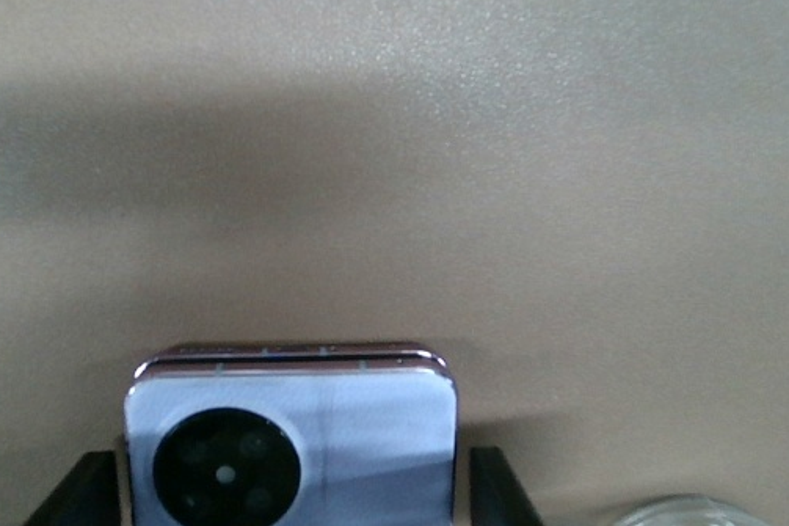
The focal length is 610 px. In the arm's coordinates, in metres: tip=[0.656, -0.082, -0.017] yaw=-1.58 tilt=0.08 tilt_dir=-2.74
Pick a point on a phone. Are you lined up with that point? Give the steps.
Phone: pixel (292, 495)
Spot straight below the gripper: (294, 460)
Error right in the image ≈ 0.000 m
Error up in the image ≈ 0.007 m (as if seen from straight overhead; perspective puts the point's pixel below the landing spot)
Image right, in the arm's axes = (cos(yaw), sin(yaw)) = (cos(-1.58), sin(-1.58)) = (-0.009, -1.000)
Image up, in the arm's axes = (-sin(yaw), cos(yaw)) = (1.000, -0.009)
Move = error right × image right + error up × image up = 0.000 × (-0.009, -1.000) + 0.007 × (1.000, -0.009) = (0.007, 0.000) m
New position = tip + move = (0.656, -0.082) + (0.007, 0.000) = (0.663, -0.082) m
Distance to move = √(0.007² + 0.000²) = 0.007 m
Lined up (within 0.02 m)? 0.007 < 0.02, so yes
